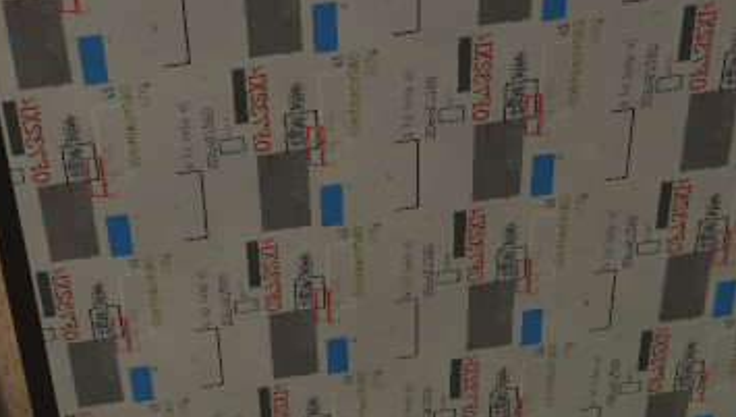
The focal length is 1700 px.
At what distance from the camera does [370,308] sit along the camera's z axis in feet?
1.88

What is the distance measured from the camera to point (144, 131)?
508 mm

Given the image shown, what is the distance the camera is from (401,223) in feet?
1.81

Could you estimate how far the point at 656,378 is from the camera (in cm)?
62.5

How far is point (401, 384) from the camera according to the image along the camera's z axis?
1.973 feet

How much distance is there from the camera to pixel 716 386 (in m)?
0.63

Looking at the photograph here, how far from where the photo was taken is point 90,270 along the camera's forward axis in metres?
0.54
